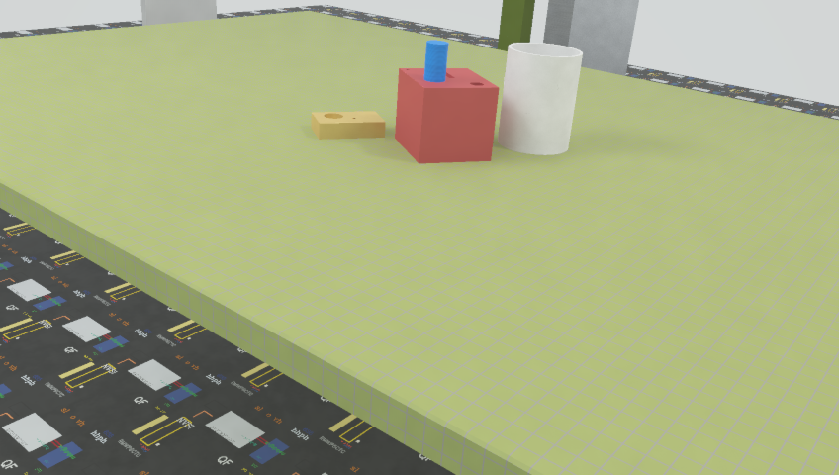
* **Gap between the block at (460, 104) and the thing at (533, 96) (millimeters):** 34 mm
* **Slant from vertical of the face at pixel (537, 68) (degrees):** 0 degrees
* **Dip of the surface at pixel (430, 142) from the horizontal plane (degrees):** 90 degrees
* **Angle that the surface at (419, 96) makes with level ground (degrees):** 89 degrees
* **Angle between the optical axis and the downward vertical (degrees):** 66 degrees
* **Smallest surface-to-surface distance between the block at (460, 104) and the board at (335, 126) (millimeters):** 11 mm
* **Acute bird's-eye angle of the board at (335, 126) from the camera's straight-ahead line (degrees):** 70 degrees
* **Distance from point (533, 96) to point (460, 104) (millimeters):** 93 mm
